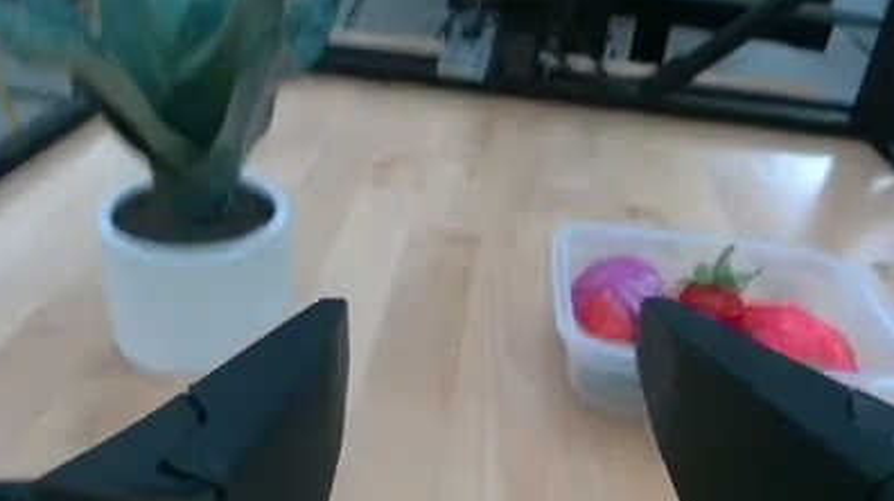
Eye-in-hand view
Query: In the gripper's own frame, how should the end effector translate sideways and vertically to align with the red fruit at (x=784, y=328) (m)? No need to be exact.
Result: Right by 0.17 metres and down by 0.13 metres
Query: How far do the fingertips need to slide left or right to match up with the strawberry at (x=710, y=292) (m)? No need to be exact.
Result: Right by 0.14 metres
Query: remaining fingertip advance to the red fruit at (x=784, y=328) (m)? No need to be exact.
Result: 0.23 metres
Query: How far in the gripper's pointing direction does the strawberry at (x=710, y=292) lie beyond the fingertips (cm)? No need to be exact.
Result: 25 centimetres
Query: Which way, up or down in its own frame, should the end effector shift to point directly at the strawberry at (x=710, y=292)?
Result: Down
